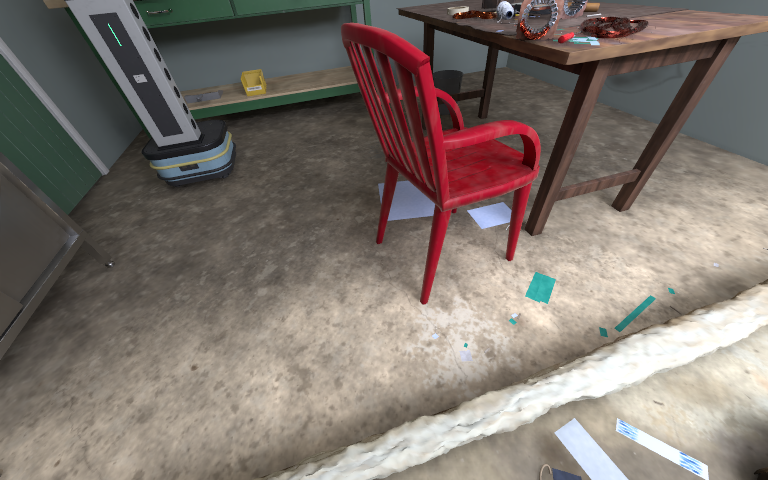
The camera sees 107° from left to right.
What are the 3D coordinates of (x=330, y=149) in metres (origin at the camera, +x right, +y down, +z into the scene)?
(-0.376, -0.636, 2.022)

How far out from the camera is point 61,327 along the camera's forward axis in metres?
1.090

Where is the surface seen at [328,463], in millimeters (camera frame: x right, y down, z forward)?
(-114, 459, 590)

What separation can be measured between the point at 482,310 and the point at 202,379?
37.36 inches

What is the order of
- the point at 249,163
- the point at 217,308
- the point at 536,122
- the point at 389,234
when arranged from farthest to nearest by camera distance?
the point at 536,122 > the point at 249,163 > the point at 389,234 > the point at 217,308

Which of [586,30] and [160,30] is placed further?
[160,30]

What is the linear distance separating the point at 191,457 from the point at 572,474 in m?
0.913

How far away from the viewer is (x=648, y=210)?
1.336 m

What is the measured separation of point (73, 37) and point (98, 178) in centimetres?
104.9

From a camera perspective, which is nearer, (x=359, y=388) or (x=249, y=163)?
(x=359, y=388)

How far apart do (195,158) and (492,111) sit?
2.142 meters

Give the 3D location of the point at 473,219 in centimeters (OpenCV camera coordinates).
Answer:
(42.8, -9.8, 137.6)

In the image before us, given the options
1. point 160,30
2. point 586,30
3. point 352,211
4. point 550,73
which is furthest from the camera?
point 550,73

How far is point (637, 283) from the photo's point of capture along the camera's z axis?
1055 mm

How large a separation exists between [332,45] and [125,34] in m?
1.733

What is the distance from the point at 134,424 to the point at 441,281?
3.463ft

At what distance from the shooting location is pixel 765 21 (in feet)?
2.640

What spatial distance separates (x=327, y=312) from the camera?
105.7 cm

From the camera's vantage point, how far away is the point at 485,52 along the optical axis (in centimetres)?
304.5

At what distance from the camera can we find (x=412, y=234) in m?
1.329

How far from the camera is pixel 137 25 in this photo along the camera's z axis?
1277 mm

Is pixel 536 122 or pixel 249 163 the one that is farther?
pixel 536 122

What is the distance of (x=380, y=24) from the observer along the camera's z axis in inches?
103.26
